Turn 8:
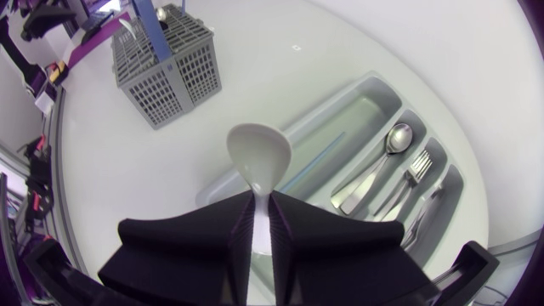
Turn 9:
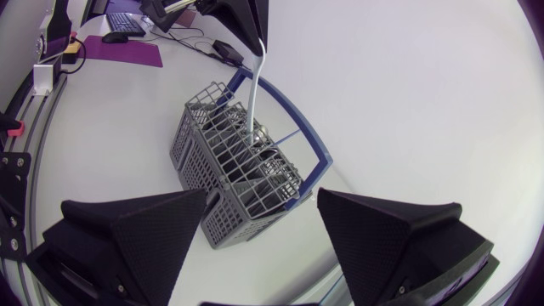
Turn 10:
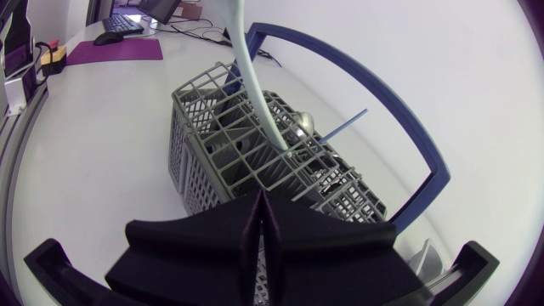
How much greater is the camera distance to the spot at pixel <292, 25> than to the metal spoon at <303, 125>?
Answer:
617 mm.
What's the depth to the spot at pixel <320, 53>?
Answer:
126 mm.
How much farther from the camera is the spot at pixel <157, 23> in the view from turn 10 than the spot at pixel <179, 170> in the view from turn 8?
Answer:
547 mm.
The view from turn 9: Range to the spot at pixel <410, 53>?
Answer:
515 mm.
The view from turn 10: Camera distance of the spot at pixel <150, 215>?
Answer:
188 mm.
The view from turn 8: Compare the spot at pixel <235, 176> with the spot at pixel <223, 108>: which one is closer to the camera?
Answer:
The spot at pixel <235, 176>.
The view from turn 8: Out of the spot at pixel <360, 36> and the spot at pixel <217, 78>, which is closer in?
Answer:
The spot at pixel <217, 78>.
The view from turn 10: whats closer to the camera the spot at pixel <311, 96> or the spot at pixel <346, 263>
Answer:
The spot at pixel <346, 263>.
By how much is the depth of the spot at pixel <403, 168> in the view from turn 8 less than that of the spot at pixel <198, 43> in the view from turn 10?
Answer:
481 mm.
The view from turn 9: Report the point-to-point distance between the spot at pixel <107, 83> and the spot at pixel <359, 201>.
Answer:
573 mm.
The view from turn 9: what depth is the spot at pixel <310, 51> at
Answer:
823 mm.
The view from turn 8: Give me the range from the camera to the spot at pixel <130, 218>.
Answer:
230 mm.
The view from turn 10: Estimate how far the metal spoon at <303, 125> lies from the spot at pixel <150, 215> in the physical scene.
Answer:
199 mm.
